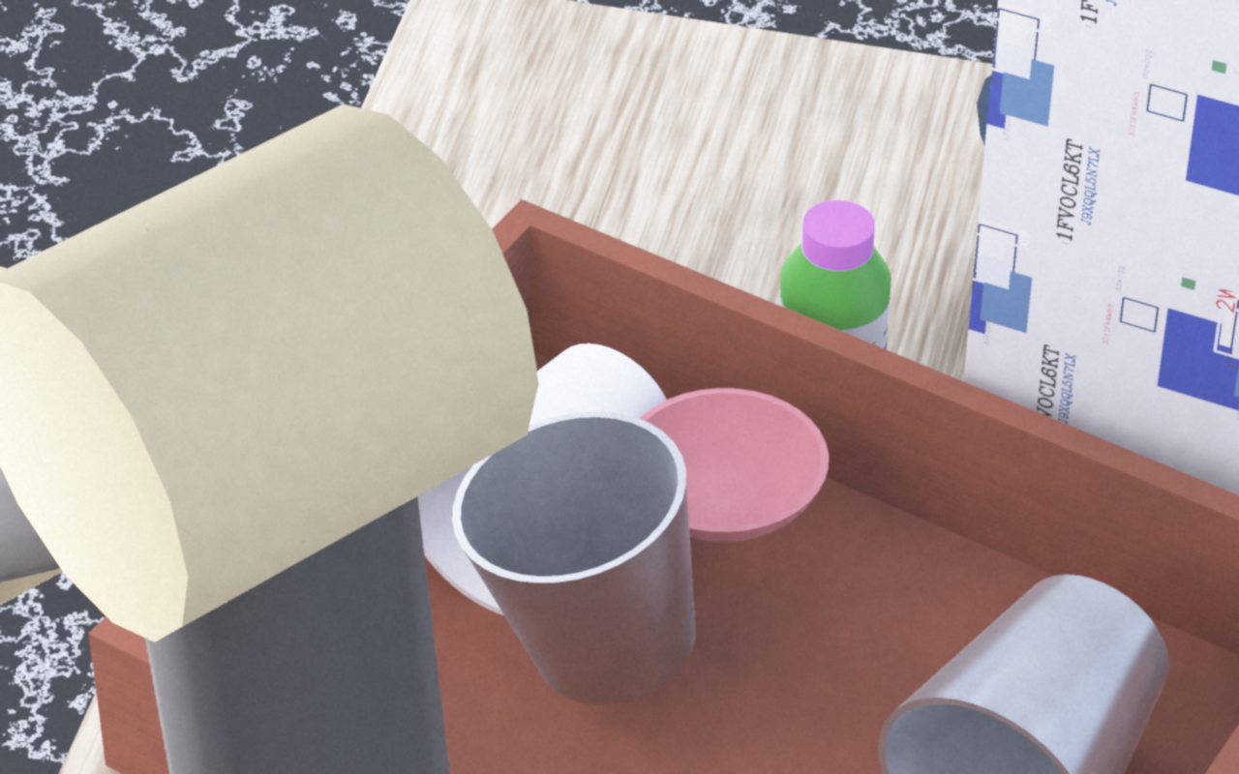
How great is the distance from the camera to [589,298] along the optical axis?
1.645 m

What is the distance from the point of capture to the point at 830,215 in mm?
1612

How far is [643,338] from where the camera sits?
164.1 cm

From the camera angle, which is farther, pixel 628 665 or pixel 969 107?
pixel 969 107

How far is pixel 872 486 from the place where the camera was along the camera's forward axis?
161.8 centimetres

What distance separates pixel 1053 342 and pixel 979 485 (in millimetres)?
73

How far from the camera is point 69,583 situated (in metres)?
2.822

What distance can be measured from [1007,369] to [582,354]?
173mm

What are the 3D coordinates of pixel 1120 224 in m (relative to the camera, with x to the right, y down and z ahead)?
(0.193, -0.062, 1.493)

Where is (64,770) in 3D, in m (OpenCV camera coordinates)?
(-0.217, 0.150, 1.513)

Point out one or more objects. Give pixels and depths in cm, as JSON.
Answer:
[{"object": "bowl", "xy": [742, 461], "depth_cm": 157.2}]

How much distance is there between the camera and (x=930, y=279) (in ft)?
5.668

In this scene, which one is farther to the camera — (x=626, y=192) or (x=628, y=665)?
(x=626, y=192)

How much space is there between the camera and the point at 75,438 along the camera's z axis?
2.844 feet

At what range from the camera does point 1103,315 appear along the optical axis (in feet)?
5.009

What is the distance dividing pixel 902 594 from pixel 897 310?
0.581 ft

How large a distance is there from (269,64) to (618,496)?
1.815m

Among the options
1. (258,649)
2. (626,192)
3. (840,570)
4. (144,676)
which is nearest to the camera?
(258,649)
